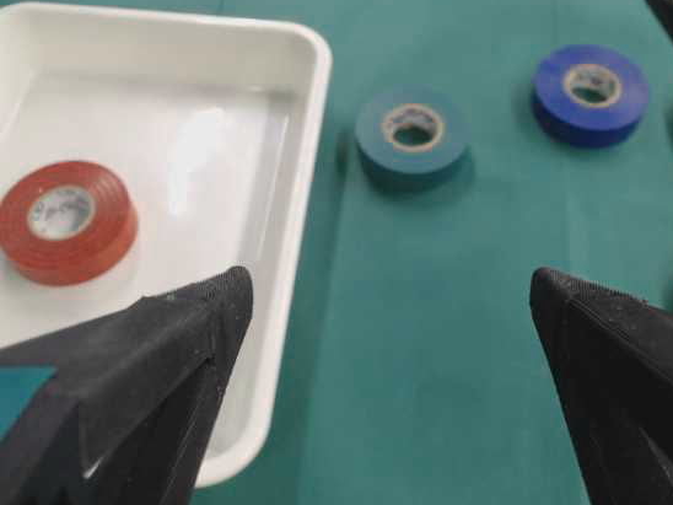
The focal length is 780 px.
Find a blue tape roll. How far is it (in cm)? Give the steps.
Location: (591, 97)
Edge pixels: (533, 96), (647, 96)
Span in pixels = 647 − 533 = 114 px
True span ≈ 7.4 cm
Distance from the camera = focal length × true span ÷ span in pixels = 780 × 7.4 ÷ 114 = 50.6 cm
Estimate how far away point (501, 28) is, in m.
0.565
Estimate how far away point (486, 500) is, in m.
0.388
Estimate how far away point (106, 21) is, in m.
0.503
